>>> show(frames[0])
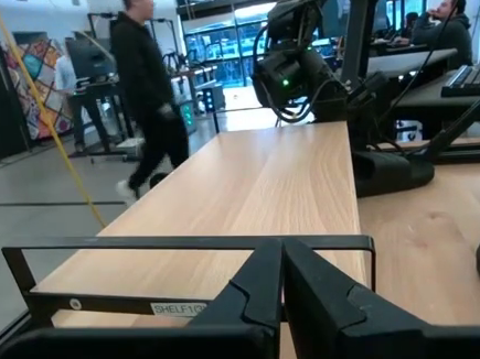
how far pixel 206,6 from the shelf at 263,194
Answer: 4.80 m
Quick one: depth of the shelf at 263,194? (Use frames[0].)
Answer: 0.31 m
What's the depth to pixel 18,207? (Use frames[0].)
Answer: 3.40 m
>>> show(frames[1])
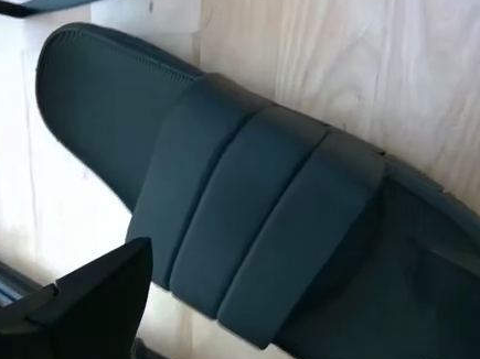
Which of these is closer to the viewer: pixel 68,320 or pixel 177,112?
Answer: pixel 68,320
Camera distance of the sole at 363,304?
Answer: 0.14 m
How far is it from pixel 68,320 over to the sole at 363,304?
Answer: 0.11 m
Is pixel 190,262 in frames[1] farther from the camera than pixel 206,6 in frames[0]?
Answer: no
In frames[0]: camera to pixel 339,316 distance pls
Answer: 0.06 m
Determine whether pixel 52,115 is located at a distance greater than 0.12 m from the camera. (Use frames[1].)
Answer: yes
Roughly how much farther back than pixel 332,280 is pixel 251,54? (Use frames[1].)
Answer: 0.04 m
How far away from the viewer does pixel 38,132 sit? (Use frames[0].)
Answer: 5.36 m
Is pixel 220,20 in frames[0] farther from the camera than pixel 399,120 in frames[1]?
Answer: yes
